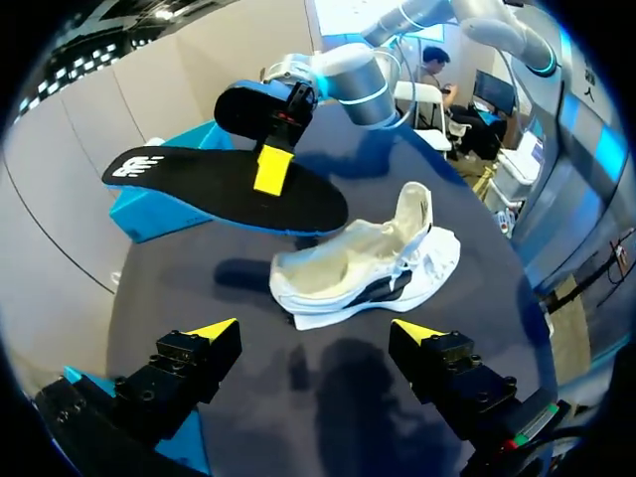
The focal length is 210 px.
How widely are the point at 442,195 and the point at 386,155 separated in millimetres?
198

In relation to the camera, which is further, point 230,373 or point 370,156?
point 370,156

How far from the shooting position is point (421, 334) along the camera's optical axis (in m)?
0.083

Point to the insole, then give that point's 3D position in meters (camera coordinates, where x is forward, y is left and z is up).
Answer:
[230, 190], at (0.148, 0.066, 0.041)

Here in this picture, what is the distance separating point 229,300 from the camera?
33.1 cm

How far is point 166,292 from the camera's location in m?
0.353

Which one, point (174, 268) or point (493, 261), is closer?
point (493, 261)

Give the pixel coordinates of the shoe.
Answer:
[370,266]

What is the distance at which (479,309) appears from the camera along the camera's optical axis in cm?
25.5

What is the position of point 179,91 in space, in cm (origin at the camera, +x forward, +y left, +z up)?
(157.5, 160.0, 177.4)

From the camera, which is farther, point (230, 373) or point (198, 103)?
point (198, 103)

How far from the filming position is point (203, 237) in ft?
1.408

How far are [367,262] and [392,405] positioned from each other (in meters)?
0.212

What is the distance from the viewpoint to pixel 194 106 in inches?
73.37

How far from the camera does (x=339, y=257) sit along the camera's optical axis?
11.26 inches

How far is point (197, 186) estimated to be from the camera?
0.137 m

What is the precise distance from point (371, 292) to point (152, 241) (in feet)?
1.854

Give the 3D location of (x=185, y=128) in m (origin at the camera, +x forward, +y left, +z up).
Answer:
(1.934, 1.610, 1.413)

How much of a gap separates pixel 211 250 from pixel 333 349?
308 mm
